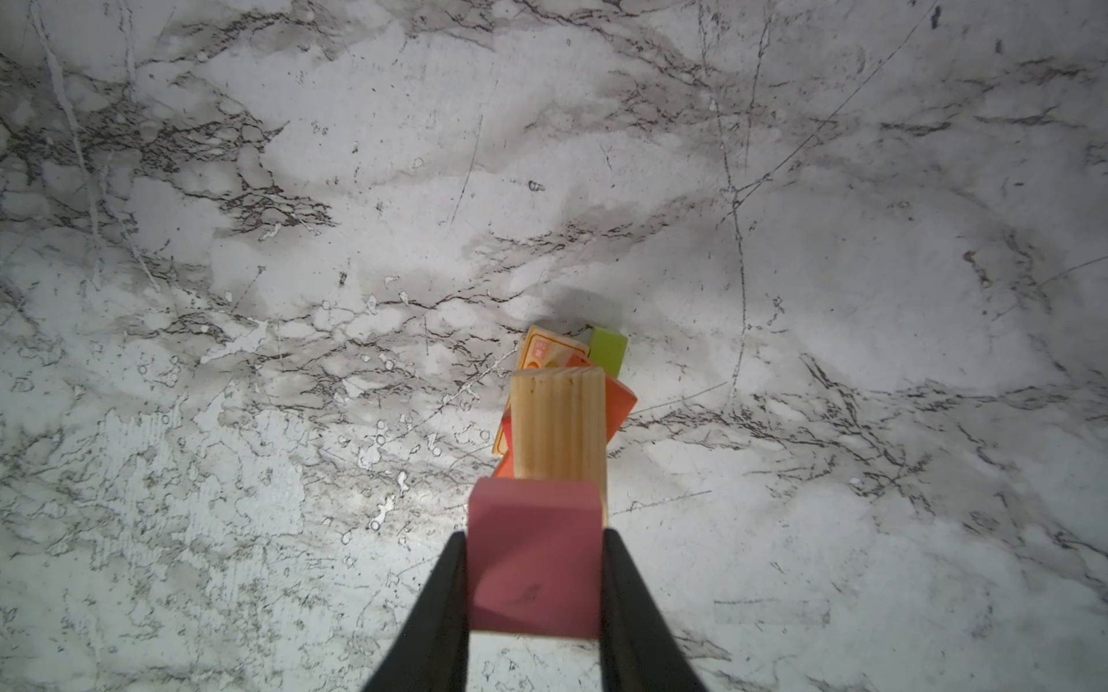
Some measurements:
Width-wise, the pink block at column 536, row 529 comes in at 2.9 centimetres.
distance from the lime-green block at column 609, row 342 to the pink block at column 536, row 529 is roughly 10.1 centimetres
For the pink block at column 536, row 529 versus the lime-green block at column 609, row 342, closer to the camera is the pink block.
